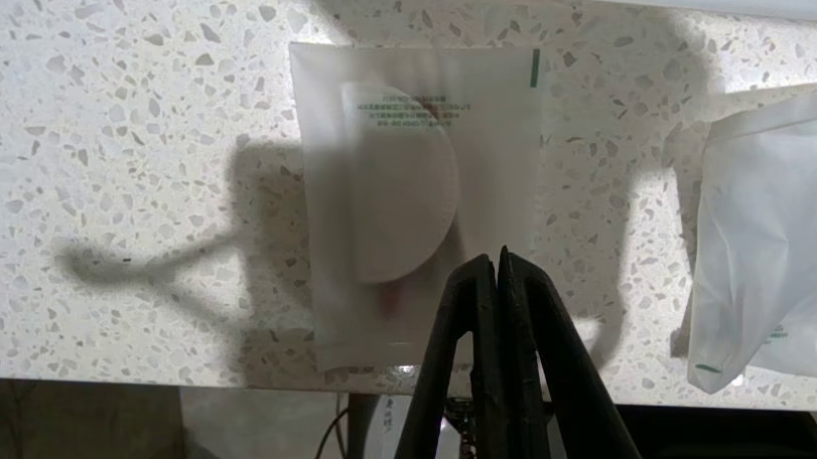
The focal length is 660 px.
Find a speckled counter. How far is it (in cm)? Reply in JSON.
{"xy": [0, 144], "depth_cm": 18.2}
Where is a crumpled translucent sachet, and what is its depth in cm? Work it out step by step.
Pixel: (770, 245)
Endpoints: (744, 371), (804, 85)
Span in the image = √((804 - 744)² + (371 - 85)²) = 292 px
True span ≈ 8.2 cm
Depth = focal length × true span / span in the image = 660 × 8.2 / 292 = 18.5 cm
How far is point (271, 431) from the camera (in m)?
1.268
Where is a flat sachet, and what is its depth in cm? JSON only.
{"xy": [493, 113], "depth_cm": 17.6}
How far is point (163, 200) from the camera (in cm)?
19.1
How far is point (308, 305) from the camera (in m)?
0.209
